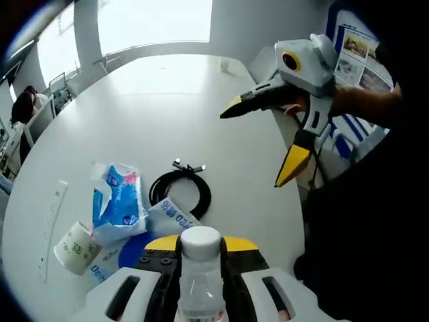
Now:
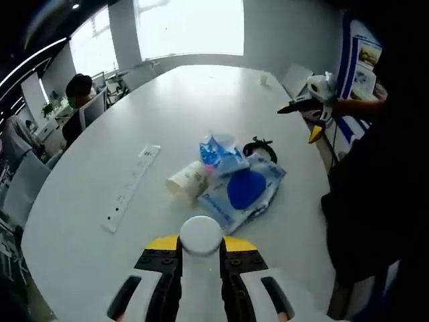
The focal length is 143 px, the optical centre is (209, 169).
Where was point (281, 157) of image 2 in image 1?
[218, 196]
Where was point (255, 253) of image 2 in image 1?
on the gripper
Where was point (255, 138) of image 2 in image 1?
[177, 164]
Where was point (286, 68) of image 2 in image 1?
[257, 54]
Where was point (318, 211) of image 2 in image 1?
hidden
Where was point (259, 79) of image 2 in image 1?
[219, 65]
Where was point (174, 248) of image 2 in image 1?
on the gripper
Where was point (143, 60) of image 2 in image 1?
[103, 55]
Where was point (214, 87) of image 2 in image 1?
[154, 81]
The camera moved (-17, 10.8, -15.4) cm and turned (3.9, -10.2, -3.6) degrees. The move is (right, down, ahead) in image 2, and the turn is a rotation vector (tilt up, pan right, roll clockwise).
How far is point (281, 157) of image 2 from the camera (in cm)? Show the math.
In image 1: (218, 196)
Lens distortion: too large to triangulate
Depth by eye: about 40.9 cm
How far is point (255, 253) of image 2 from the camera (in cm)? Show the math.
In image 1: it moves with the camera, so can't triangulate
Depth by eye: about 7.5 cm
